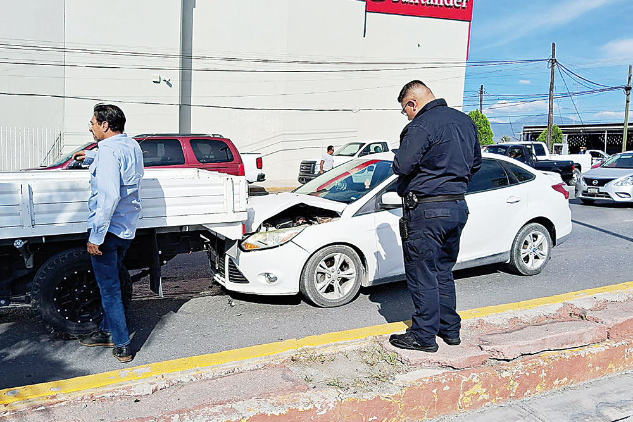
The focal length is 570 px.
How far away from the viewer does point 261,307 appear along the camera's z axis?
5.73m

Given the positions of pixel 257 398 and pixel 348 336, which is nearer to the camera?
pixel 257 398

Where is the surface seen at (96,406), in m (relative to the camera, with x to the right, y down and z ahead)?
(-1.23, 1.09, 3.17)

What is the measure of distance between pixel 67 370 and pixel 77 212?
47.8 inches

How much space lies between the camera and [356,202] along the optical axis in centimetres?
589

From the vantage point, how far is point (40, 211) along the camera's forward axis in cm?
437

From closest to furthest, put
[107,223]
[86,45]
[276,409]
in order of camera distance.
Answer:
1. [276,409]
2. [107,223]
3. [86,45]

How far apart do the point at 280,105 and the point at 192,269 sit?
2019cm

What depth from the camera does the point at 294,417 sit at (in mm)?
3176

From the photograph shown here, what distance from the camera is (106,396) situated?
327 centimetres

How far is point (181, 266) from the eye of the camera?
7449 mm

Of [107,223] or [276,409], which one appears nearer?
[276,409]

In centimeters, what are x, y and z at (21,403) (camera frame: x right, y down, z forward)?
(-163, 106, 313)

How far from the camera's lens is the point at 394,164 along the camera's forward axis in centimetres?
397

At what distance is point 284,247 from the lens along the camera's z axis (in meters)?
5.47

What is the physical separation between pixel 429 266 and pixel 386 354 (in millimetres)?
677

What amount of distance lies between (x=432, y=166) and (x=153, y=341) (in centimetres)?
273

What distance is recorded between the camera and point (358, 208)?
5840 millimetres

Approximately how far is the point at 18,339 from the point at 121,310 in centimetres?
126

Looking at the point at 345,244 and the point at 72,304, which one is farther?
the point at 345,244

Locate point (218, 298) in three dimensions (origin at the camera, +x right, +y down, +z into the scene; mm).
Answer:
(-1049, 931, 6035)

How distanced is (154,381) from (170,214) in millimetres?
1769

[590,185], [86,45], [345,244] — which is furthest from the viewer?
[86,45]
